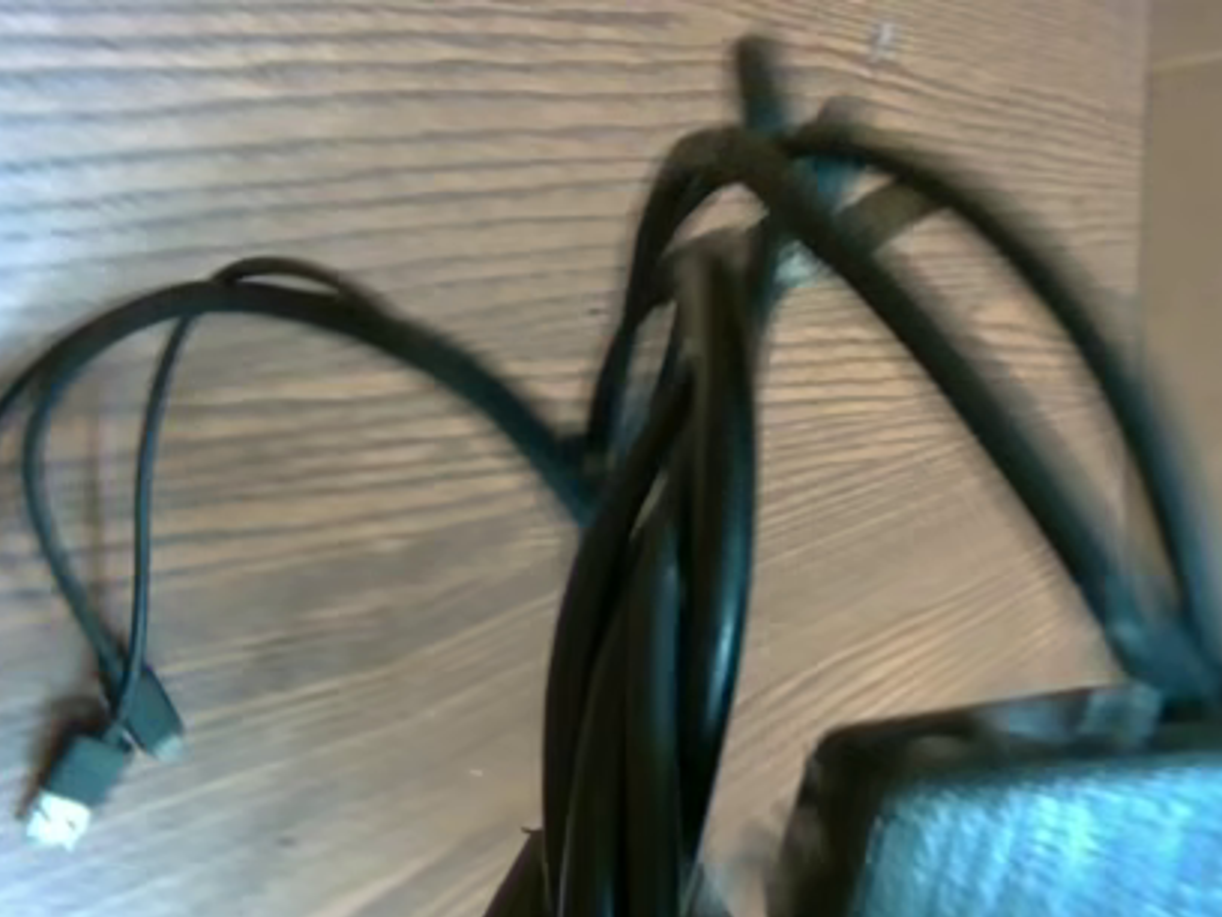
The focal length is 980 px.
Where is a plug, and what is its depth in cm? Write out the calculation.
Location: (82, 774)
Edges: (45, 846), (102, 740)
Apparent span = sqrt((102 - 45)**2 + (846 - 740)**2) = 120 px
True span ~ 3.1 cm
Distance = focal length * true span / apparent span = 980 * 3.1 / 120 = 25.3 cm
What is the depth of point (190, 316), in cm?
25.7
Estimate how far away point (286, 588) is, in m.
0.285
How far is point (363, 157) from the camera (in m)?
0.285
